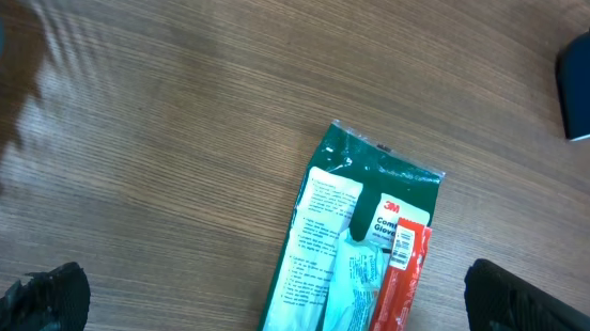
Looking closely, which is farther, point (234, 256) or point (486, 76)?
point (486, 76)

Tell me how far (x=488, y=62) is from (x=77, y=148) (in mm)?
411

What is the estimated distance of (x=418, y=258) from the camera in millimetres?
325

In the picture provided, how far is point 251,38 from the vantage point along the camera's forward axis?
303 mm

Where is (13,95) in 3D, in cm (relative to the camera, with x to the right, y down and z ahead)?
(-20.8, -5.2, 24.7)

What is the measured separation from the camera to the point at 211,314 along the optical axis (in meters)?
0.283

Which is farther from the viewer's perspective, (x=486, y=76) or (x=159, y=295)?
(x=486, y=76)

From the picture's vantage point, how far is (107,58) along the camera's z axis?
26.7cm

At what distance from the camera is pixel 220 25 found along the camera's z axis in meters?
0.295

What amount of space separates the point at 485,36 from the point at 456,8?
0.046 meters

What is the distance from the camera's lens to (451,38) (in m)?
0.368

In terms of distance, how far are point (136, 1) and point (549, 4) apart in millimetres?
458

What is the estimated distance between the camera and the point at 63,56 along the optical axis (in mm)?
258

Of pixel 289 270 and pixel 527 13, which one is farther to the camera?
pixel 527 13

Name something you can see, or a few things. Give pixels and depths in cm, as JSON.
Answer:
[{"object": "package", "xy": [365, 254], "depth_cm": 29.3}]

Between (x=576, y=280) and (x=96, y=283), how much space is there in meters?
0.502

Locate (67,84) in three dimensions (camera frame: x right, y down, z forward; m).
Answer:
(-0.174, -0.062, 0.258)

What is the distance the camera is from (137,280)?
26.7cm
